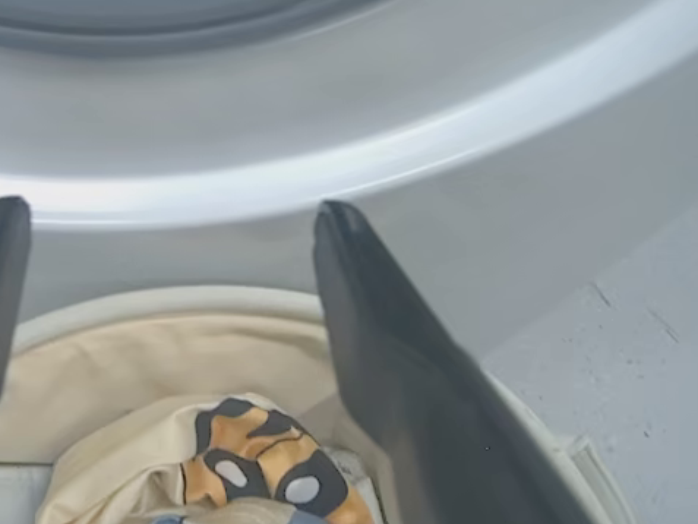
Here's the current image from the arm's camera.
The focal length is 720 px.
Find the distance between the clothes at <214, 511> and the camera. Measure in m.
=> 0.311
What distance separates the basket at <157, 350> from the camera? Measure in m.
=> 0.329
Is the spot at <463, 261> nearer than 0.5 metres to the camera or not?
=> yes
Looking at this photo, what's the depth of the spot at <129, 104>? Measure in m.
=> 0.252
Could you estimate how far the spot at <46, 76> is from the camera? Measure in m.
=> 0.230
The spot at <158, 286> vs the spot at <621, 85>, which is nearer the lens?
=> spot at <621, 85>
